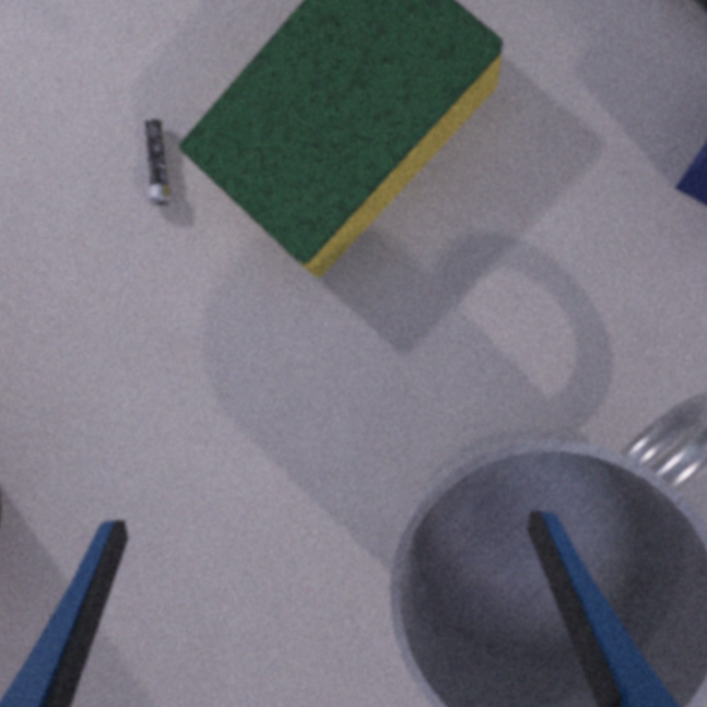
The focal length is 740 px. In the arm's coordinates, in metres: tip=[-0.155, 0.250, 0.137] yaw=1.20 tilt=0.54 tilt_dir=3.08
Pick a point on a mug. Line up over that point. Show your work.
Mug: pixel (502, 600)
Going straight down, the gripper lands at: (401, 456)
Offset right in the picture ≈ 0.039 m
Offset up in the picture ≈ -0.056 m
Picture right, in the arm's axes = (cos(yaw), sin(yaw)) = (cos(1.20), sin(1.20)) = (0.362, 0.932)
Picture up, in the arm's axes = (-sin(yaw), cos(yaw)) = (-0.932, 0.362)
Move = offset right * picture right + offset up * picture up = 0.039 * (0.362, 0.932) + (-0.056) * (-0.932, 0.362) = (0.066, 0.016) m
Target = tip + move = (-0.155, 0.250) + (0.066, 0.016) = (-0.089, 0.266) m
Distance to move = sqrt(0.066^2 + 0.016^2) = 0.068 m
Already lined up (within 0.02 m)? 0.068 >= 0.02, so no
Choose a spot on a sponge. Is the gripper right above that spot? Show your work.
Sponge: pixel (347, 104)
Going straight down, the gripper lands at: (401, 456)
Offset right in the picture ≈ -0.014 m
Offset up in the picture ≈ 0.132 m
Picture right, in the arm's axes = (cos(yaw), sin(yaw)) = (cos(1.20), sin(1.20)) = (0.362, 0.932)
Picture up, in the arm's axes = (-sin(yaw), cos(yaw)) = (-0.932, 0.362)
Move = offset right * picture right + offset up * picture up = -0.014 * (0.362, 0.932) + 0.132 * (-0.932, 0.362) = (-0.128, 0.035) m
Target = tip + move = (-0.155, 0.250) + (-0.128, 0.035) = (-0.283, 0.285) m
Distance to move = sqrt((-0.128)^2 + 0.035^2) = 0.133 m
Lined up (within 0.02 m)? 0.133 >= 0.02, so no
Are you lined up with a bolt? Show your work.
Bolt: pixel (158, 165)
Going straight down, the gripper lands at: (401, 456)
Offset right in the picture ≈ -0.099 m
Offset up in the picture ≈ 0.126 m
Picture right, in the arm's axes = (cos(yaw), sin(yaw)) = (cos(1.20), sin(1.20)) = (0.362, 0.932)
Picture up, in the arm's axes = (-sin(yaw), cos(yaw)) = (-0.932, 0.362)
Move = offset right * picture right + offset up * picture up = -0.099 * (0.362, 0.932) + 0.126 * (-0.932, 0.362) = (-0.153, -0.047) m
Target = tip + move = (-0.155, 0.250) + (-0.153, -0.047) = (-0.308, 0.203) m
Distance to move = sqrt((-0.153)^2 + (-0.047)^2) = 0.160 m
Lined up (within 0.02 m)? 0.160 >= 0.02, so no
